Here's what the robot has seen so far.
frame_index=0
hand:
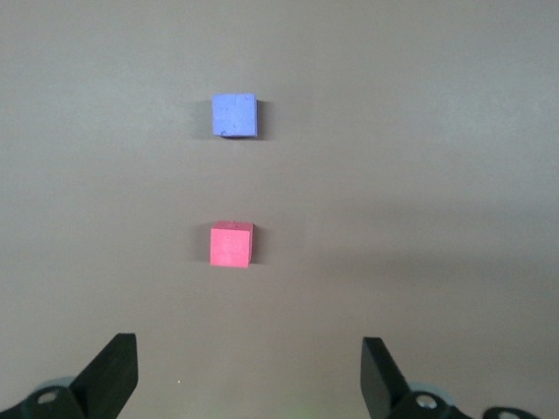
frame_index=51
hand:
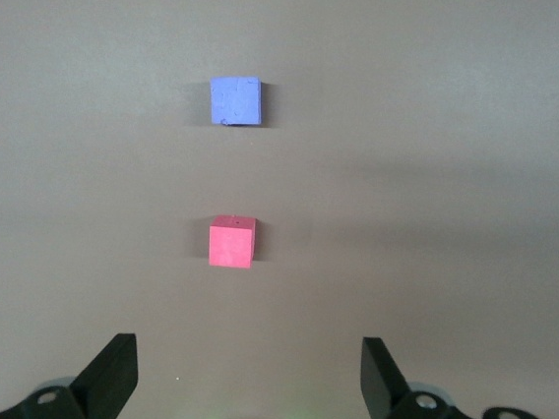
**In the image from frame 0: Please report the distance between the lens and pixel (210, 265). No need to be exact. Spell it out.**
sixty-five centimetres

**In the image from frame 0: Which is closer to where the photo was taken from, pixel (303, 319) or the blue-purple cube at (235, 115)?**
the blue-purple cube at (235, 115)

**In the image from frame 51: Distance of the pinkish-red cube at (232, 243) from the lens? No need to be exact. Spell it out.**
fifty-four centimetres

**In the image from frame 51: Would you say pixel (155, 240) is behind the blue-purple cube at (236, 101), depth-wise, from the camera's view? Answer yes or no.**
yes

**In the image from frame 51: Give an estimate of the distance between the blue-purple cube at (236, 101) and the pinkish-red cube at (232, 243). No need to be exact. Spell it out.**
nineteen centimetres

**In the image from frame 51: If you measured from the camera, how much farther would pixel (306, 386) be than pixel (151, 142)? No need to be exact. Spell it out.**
nine centimetres

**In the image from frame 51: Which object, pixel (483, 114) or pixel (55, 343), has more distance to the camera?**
pixel (55, 343)

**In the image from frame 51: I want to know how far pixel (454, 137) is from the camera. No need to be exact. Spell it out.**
fifty-six centimetres

